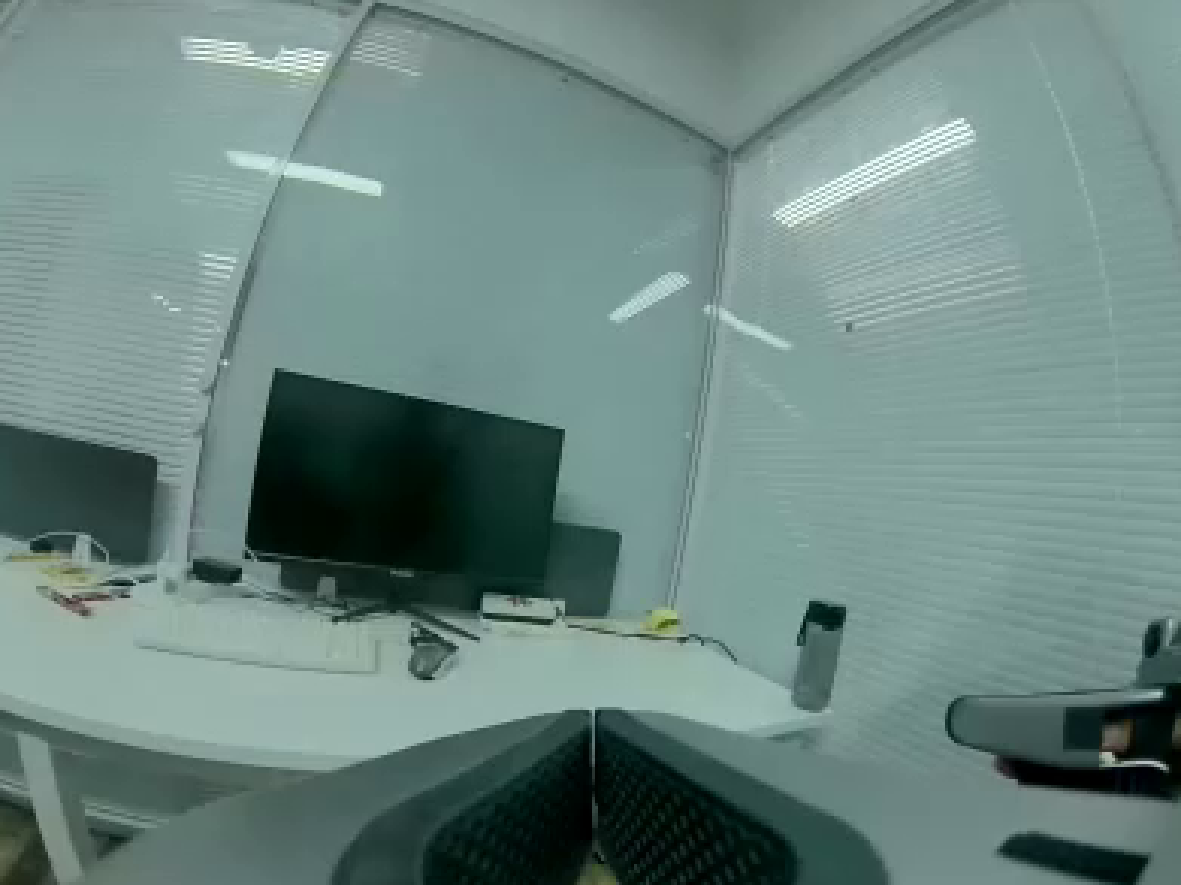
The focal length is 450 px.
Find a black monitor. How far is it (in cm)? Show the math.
Location: (409, 490)
Endpoints: (257, 462), (553, 523)
Apparent size = √((553 - 257)² + (523 - 462)²) = 302 px
Real size ≈ 61.6 cm
Distance from the camera = focal length × real size / apparent size = 450 × 61.6 / 302 = 91.8 cm
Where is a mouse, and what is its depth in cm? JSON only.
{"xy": [427, 659], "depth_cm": 67.3}
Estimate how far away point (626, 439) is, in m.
1.258
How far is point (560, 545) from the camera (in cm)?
113.5
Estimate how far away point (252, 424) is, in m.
0.864
